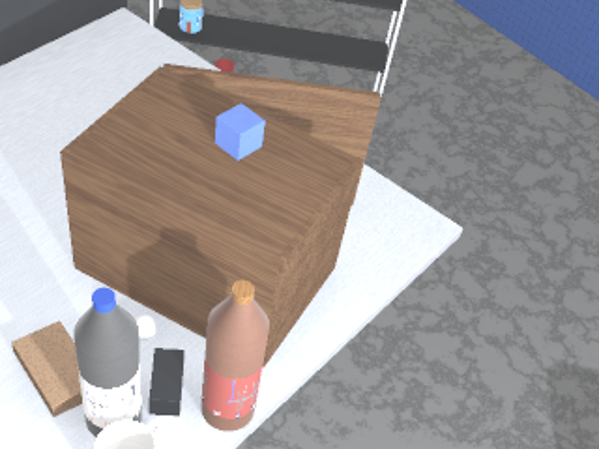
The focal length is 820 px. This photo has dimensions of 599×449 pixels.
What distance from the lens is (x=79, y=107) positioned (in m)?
1.78

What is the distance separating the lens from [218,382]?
1.20 meters

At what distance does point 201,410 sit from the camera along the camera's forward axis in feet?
4.30

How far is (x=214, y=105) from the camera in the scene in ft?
4.63

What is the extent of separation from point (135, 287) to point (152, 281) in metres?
0.05

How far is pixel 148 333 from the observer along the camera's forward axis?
53.95 inches

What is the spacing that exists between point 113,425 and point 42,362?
0.20m

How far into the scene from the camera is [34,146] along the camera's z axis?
1.68 m

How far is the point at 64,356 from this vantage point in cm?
131.2

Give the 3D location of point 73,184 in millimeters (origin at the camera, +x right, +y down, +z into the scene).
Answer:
(-361, -63, 1317)

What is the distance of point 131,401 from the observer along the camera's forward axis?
119.9 cm

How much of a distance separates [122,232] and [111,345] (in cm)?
29.4

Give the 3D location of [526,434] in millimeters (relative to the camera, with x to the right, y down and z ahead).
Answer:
(680, 631, 2445)

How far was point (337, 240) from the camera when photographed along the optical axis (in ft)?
4.84

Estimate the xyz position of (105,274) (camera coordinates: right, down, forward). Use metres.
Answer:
(-0.343, 0.088, 1.440)
